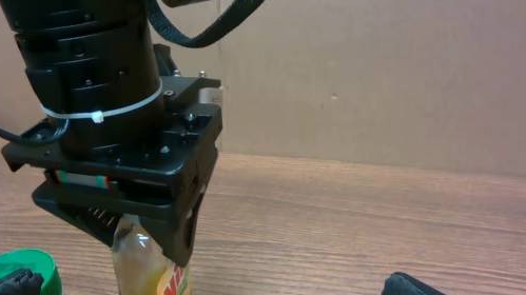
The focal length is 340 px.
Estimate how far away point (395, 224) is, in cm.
43.4
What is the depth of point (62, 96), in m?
0.142
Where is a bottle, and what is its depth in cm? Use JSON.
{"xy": [153, 280], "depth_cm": 21.8}
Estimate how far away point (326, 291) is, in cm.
33.7
